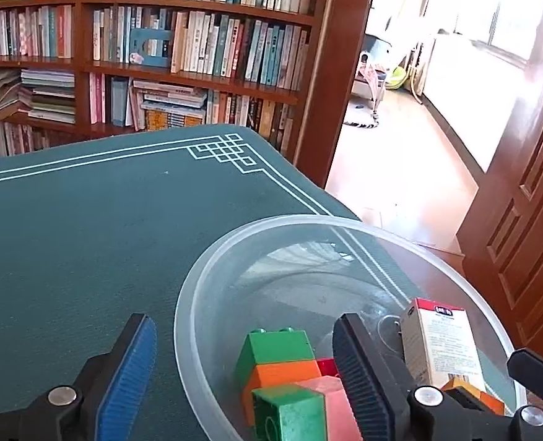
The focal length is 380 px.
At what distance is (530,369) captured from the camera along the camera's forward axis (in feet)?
0.532

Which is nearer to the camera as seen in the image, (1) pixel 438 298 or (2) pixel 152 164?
(1) pixel 438 298

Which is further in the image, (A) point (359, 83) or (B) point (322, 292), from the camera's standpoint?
(A) point (359, 83)

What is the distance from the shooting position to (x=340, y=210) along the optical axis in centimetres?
36.7

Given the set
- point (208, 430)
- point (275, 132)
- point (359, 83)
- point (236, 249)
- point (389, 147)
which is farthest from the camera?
point (359, 83)

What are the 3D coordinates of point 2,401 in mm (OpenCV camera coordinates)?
(-146, 100, 153)

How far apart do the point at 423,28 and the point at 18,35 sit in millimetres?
4126

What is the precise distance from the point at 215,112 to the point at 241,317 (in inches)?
44.57

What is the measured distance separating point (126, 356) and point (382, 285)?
239 millimetres

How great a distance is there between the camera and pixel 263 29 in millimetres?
1084

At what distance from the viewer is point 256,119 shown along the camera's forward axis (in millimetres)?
1261

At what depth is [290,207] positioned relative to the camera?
0.359 metres

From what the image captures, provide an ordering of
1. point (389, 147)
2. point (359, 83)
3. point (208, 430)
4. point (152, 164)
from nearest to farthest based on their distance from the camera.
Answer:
point (208, 430), point (152, 164), point (389, 147), point (359, 83)

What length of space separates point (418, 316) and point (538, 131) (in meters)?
1.344

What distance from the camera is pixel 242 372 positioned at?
0.592ft

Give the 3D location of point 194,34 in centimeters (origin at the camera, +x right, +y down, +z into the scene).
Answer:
(-24.1, -60.6, 111.1)

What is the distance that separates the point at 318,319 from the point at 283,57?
105.1 centimetres

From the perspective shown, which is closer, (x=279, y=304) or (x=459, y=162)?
(x=279, y=304)

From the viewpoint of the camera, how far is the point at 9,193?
293 millimetres

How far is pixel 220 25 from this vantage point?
1.090 metres

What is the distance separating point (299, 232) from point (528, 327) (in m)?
1.109

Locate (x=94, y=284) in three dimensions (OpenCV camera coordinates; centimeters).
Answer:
(-12.0, 4.4, 23.7)

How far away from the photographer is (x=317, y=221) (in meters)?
0.284
